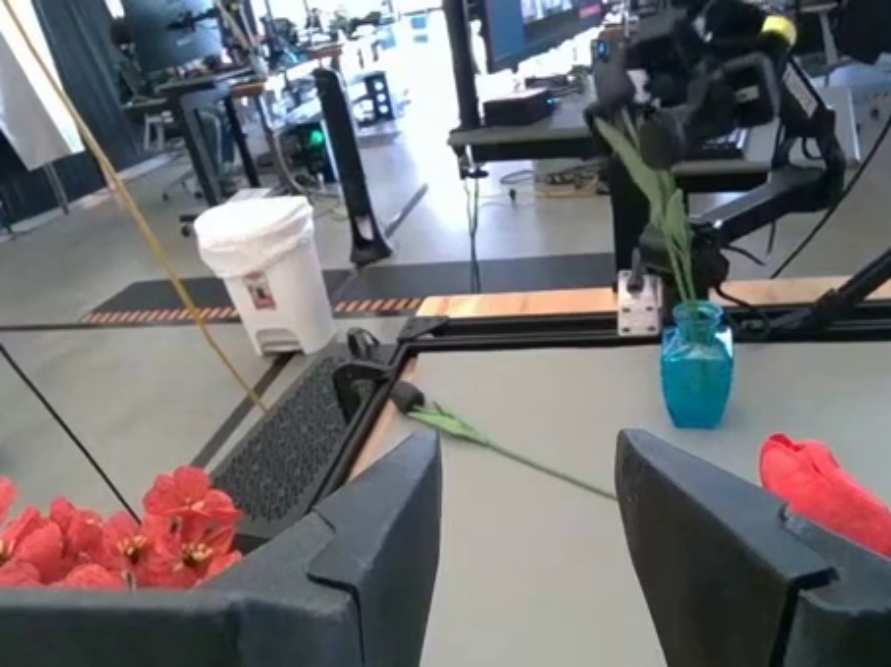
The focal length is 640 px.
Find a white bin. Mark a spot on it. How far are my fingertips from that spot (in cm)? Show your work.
Where the fingertips would meet: pixel (530, 470), depth: about 11.0 cm
White bin: pixel (256, 234), depth: about 232.6 cm
Ahead = object depth - fingertip depth = 232.6 - 11.0 = 221.6 cm
Right of the fingertips: about -80.3 cm
Down from the fingertips: about -47.8 cm
Total distance = sqrt(ahead^2 + right^2 + down^2) = sqrt(221.6^2 + (-80.3)^2 + (-47.8)^2) = 240.5 cm
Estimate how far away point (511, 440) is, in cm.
68.0
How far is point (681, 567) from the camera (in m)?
0.080
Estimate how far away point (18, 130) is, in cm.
449.8
